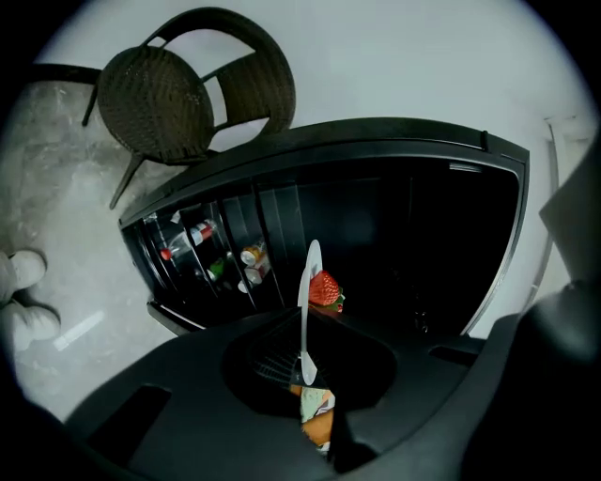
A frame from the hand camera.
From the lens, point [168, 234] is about 38.0cm away.
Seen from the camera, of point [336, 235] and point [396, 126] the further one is point [336, 235].
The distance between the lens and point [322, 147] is 10.5cm.
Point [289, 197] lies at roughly 39.7cm from the camera.
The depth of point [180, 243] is 38.7cm.
